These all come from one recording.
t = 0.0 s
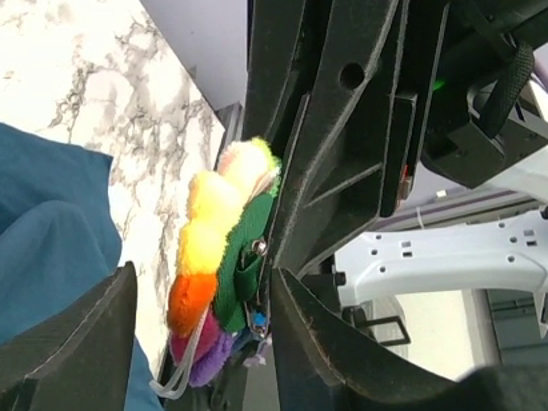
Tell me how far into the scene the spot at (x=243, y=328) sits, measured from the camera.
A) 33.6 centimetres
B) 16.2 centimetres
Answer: B
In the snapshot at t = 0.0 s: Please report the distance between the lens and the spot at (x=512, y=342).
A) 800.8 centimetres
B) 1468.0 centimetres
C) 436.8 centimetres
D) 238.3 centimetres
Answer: D
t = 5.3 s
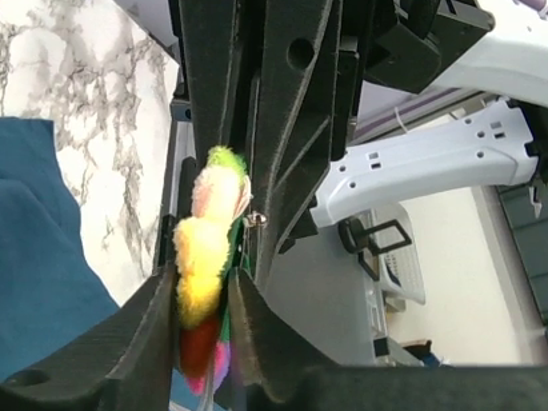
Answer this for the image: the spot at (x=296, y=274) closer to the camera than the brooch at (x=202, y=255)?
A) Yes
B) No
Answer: B
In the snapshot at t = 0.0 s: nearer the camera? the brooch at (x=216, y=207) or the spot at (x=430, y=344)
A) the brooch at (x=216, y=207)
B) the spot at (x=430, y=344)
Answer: A
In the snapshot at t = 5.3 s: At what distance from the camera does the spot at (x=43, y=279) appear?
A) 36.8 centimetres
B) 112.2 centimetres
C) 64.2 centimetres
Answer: A
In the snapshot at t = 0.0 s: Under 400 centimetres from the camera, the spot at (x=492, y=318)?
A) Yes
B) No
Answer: A
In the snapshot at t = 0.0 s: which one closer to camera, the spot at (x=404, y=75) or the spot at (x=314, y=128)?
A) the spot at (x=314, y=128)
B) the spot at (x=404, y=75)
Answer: A
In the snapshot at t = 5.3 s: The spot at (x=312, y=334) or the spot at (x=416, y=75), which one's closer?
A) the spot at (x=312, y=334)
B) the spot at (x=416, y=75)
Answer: B
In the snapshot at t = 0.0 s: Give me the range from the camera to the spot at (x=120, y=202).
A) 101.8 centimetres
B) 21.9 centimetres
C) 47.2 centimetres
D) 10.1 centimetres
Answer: C
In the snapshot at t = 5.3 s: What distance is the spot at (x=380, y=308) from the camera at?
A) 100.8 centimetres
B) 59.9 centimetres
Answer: A
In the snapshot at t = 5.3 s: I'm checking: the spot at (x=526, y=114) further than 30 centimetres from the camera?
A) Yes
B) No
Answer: A
